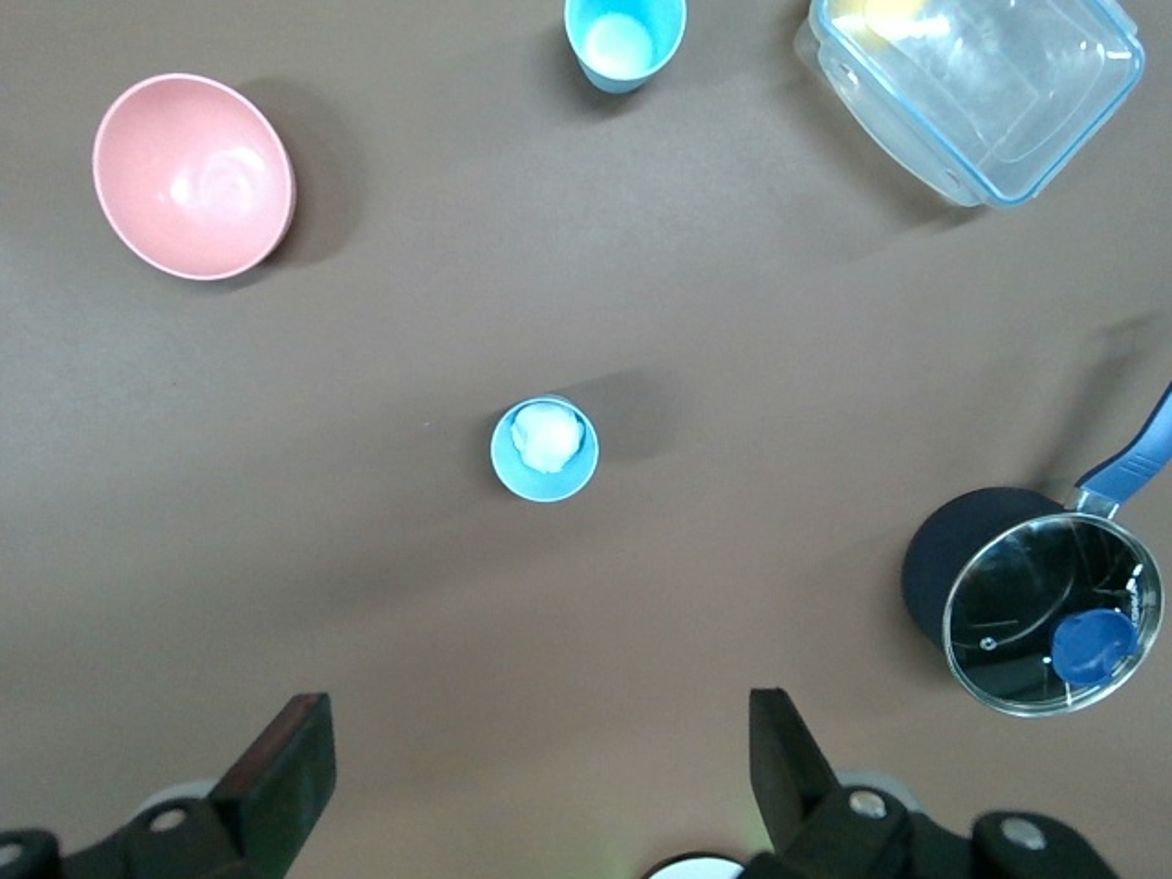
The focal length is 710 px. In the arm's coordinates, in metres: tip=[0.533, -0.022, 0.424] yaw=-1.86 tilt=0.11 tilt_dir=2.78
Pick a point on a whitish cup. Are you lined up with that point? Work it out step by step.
Whitish cup: pixel (544, 449)
Spot straight below the gripper: (576, 397)
Offset right in the image: about -0.027 m
Offset up in the image: about -0.042 m
Image right, in the arm's axes = (cos(yaw), sin(yaw)) = (cos(-1.86), sin(-1.86)) = (-0.285, -0.958)
Image up, in the arm's axes = (-sin(yaw), cos(yaw)) = (0.958, -0.285)
Move = offset right * image right + offset up * image up = -0.027 * (-0.285, -0.958) + (-0.042) * (0.958, -0.285) = (-0.033, 0.038) m
New position = tip + move = (0.533, -0.022) + (-0.033, 0.038) = (0.500, 0.016) m
Length of the move = sqrt((-0.033)^2 + 0.038^2) = 0.050 m
Lined up (within 0.02 m)? 0.050 >= 0.02, so no
